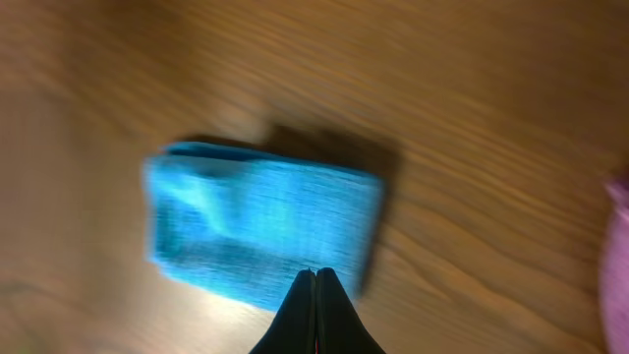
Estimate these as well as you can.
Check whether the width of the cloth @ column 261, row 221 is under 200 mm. yep
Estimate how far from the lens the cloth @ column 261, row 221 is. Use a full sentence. In camera coordinates, the cloth @ column 261, row 221 has a depth of 219 mm.
